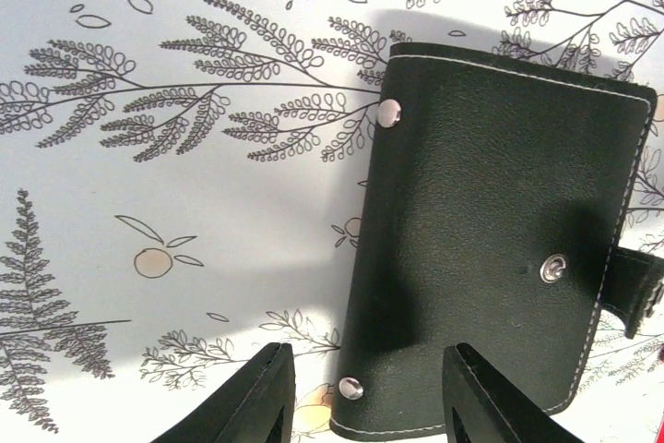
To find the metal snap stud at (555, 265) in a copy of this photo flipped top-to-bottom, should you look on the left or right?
right
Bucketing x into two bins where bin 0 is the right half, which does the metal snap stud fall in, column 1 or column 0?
column 0
